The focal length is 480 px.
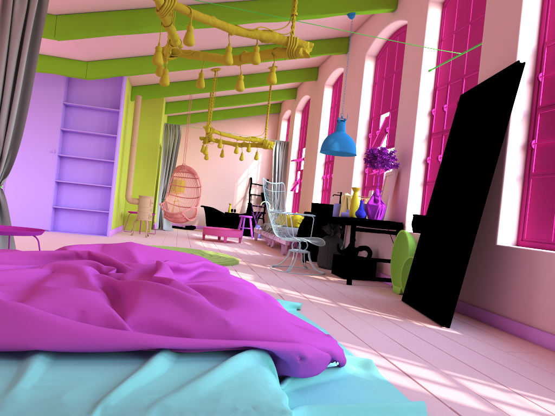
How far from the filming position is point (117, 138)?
8839 mm

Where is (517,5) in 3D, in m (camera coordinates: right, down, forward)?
(2.13, -1.84, 4.26)

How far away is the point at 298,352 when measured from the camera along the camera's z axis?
6.39ft

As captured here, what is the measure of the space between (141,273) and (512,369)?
223 cm

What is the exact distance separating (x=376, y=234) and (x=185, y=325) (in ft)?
17.3

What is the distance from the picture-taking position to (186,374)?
5.27ft

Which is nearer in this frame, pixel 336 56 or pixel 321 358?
pixel 321 358

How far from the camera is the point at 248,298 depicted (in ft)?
6.94

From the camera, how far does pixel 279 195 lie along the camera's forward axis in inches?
514

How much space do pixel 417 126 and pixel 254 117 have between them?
30.8 feet

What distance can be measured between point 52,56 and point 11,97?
12.8ft

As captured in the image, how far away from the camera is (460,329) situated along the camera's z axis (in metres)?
3.87

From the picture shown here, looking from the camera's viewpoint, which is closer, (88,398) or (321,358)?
(88,398)

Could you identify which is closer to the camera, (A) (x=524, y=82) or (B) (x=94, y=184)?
(A) (x=524, y=82)

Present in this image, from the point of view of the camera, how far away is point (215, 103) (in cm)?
1238

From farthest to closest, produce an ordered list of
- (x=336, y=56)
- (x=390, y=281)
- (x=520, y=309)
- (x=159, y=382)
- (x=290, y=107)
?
1. (x=290, y=107)
2. (x=336, y=56)
3. (x=390, y=281)
4. (x=520, y=309)
5. (x=159, y=382)

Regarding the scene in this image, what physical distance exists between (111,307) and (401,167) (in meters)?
4.95

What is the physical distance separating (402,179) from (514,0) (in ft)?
7.86

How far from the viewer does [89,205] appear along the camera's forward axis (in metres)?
8.99

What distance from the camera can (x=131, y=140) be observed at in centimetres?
961

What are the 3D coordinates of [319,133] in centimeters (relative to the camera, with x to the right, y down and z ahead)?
(89, -171, 1023)

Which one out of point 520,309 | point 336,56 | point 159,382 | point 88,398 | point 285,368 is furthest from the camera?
point 336,56

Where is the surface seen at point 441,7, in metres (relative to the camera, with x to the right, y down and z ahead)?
(2.05, -2.56, 5.98)
